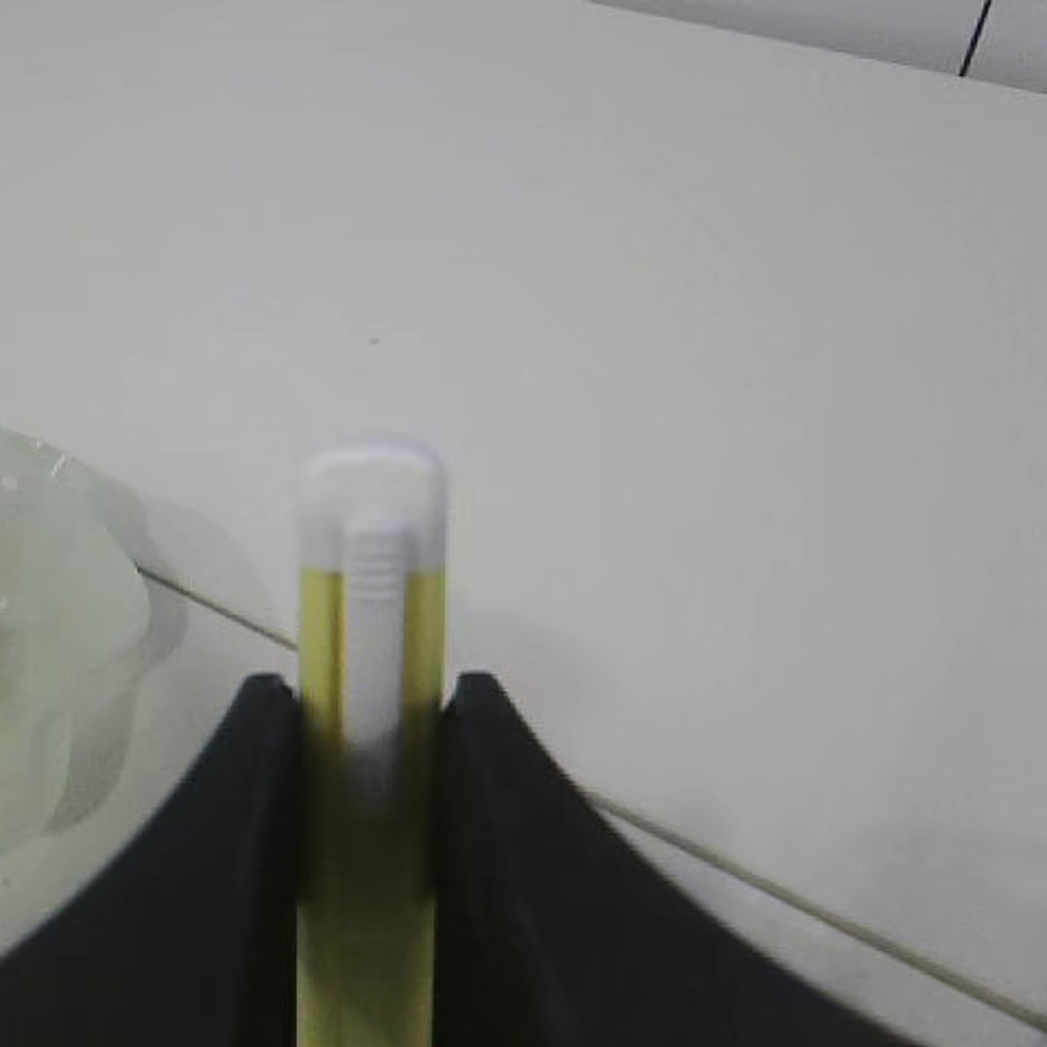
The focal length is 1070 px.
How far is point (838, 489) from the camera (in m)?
0.44
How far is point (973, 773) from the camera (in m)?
0.35
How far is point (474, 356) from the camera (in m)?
0.51
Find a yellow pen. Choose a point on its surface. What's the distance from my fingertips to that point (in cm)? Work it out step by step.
Where the fingertips would meet: at (361, 707), depth ≈ 12.1 cm
Yellow pen: at (371, 496), depth ≈ 10.6 cm
Ahead = object depth − fingertip depth = 10.6 − 12.1 = -1.5 cm
Right of the fingertips ≈ 0.1 cm
Down from the fingertips ≈ -2.4 cm
Total distance = √(ahead² + right² + down²) = √((-1.5)² + 0.1² + (-2.4)²) = 2.8 cm
